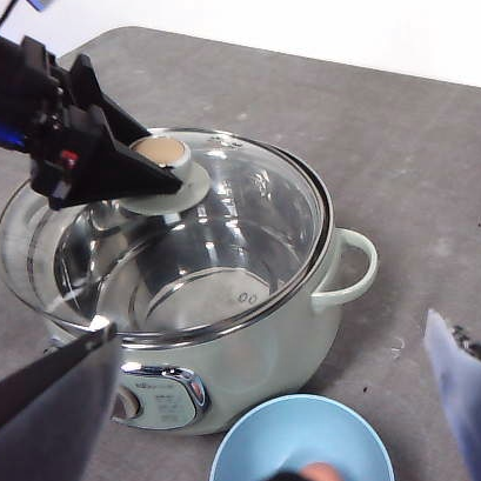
(1) If the brown egg at x=320, y=473 and the lid swapped places, which one would move leftward in the picture, the lid or the brown egg at x=320, y=473?
Solution: the brown egg
(2) If a left-to-right scan line sweeps across the photo, does it pass the gripper after or before the lid?
Solution: after
